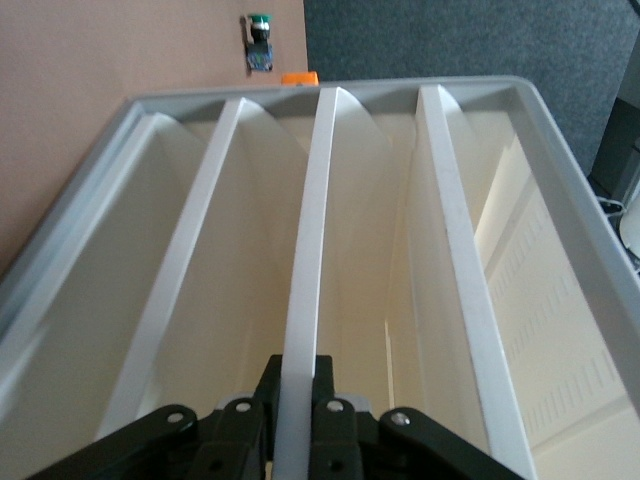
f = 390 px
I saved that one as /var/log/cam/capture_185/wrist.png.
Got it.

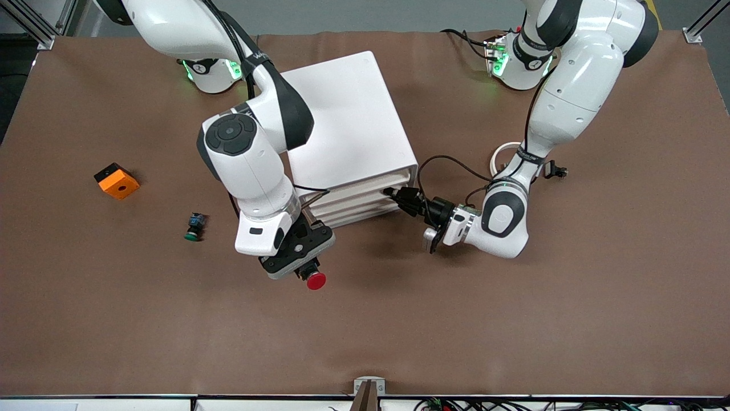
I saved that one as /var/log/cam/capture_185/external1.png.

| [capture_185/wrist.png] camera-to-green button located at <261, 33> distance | 0.585 metres |
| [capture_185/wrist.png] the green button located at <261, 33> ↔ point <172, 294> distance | 0.536 metres |
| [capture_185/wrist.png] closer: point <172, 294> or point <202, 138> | point <172, 294> |
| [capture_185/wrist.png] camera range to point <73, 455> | 0.094 metres |
